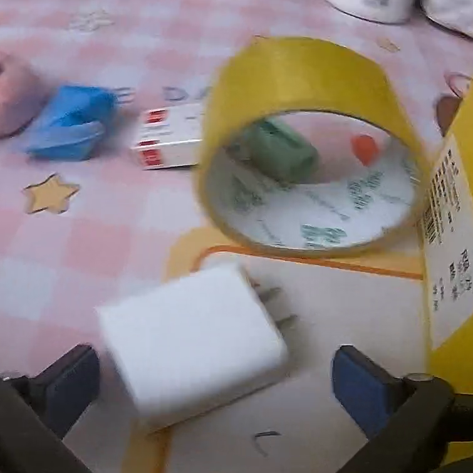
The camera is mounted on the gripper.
If a horizontal line swept down the image from its top edge, which would it touch first, the yellow tape roll or the white charger plug?
A) the white charger plug
B) the yellow tape roll
B
Of the blue toy or the yellow tape roll, which would a left-moving sweep hit last?
A) the blue toy
B) the yellow tape roll
A
If the image is cropped to the columns between its right edge and the white charger plug's center, is the yellow tape roll's center inside the crop?
A) yes
B) no
A
If the image were rotated 180 degrees, which side of the white charger plug would the blue toy be on, left or right?
A) right
B) left
A
